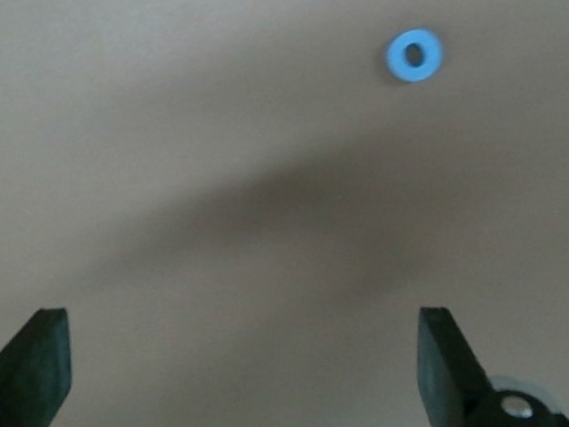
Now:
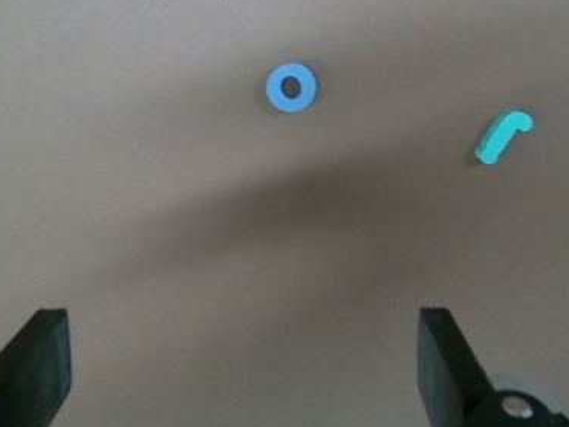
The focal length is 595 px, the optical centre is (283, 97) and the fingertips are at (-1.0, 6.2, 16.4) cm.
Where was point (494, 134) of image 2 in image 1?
out of view
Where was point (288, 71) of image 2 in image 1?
[411, 37]
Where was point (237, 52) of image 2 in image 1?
[353, 22]
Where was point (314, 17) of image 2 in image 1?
out of view
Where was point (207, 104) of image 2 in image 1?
[320, 79]
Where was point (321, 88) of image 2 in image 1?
[448, 54]
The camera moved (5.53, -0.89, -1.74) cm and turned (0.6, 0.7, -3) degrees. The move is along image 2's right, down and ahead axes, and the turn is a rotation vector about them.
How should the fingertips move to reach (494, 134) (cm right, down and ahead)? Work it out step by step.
Match in image 1: out of view, so can't triangulate
Estimated depth ≈ 30.4 cm
Right of the camera = (x - centre x) * depth / focal length = (494 - 283) * 30.4 / 595 = 10.8 cm
Down from the camera = (y - centre y) * depth / focal length = (134 - 97) * 30.4 / 595 = 1.9 cm
Offset = (right, down, depth) - fingertips = (10.8, 1.9, 30.4) - (-1.0, 6.2, 16.4) = (11.8, -4.3, 14.0) cm
Between the fingers? no
